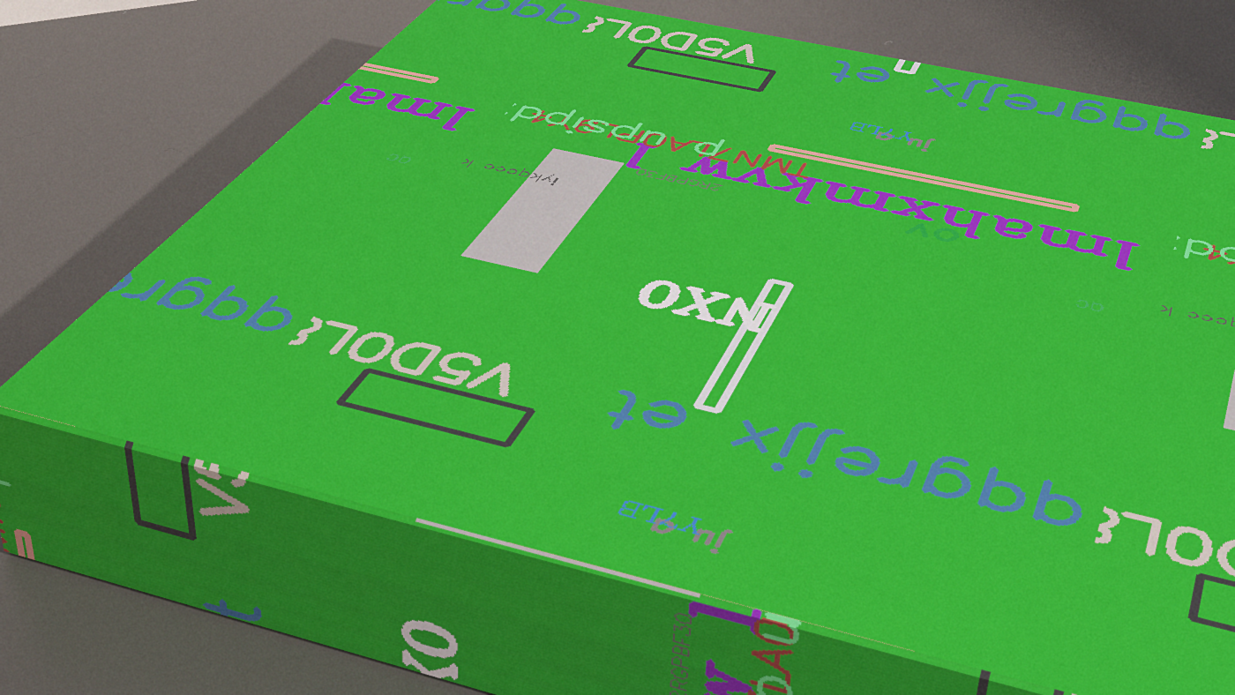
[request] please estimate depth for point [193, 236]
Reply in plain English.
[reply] From the viewpoint of this photo, point [193, 236] is 34.4 centimetres away.
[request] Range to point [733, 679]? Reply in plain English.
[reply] From the lens, point [733, 679] is about 27.5 centimetres away.
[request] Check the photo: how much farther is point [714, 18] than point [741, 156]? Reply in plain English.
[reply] The depth of point [714, 18] exceeds that of point [741, 156] by 12.5 centimetres.
